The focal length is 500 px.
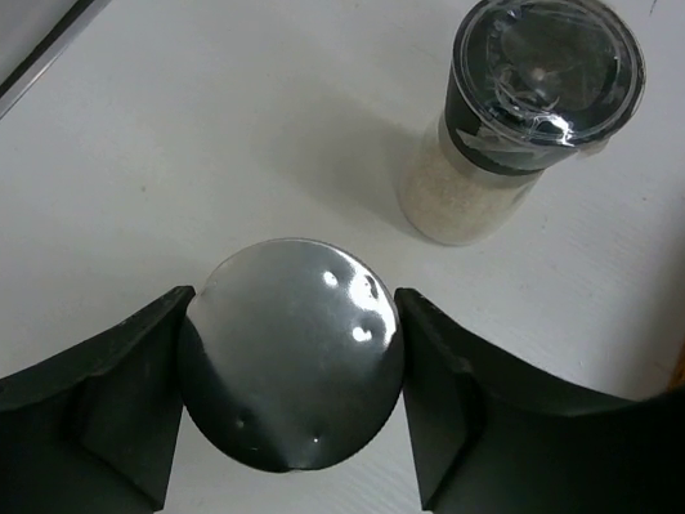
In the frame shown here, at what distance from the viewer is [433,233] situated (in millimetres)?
276

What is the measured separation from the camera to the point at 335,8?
1.042 ft

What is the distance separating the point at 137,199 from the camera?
284mm

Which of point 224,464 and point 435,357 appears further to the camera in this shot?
point 224,464

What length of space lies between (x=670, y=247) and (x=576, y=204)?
56 millimetres

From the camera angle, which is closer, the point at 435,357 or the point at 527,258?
the point at 435,357

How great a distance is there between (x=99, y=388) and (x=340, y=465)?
0.639 feet

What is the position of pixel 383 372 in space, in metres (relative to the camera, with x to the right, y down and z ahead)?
(0.009, 0.027, 0.120)

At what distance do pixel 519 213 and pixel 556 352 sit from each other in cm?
7.9

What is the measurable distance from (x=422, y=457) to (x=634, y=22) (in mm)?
325

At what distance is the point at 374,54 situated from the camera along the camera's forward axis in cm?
31.1

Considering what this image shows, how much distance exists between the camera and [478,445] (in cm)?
8.7

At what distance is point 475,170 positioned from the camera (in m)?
0.199

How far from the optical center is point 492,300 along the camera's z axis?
281mm

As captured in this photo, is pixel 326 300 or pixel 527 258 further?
pixel 527 258

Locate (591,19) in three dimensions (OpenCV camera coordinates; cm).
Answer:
(8.2, -7.8, 16.8)

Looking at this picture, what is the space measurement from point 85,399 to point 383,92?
0.869 feet

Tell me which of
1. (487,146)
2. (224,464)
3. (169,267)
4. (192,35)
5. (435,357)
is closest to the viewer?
(435,357)

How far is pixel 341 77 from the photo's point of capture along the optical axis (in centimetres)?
30.7

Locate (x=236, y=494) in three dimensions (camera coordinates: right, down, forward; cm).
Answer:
(-5.4, 12.0, 25.3)

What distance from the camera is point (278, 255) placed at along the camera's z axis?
12.4 cm

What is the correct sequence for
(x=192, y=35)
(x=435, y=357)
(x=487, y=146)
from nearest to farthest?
(x=435, y=357) < (x=487, y=146) < (x=192, y=35)

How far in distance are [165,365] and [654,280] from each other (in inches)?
10.74
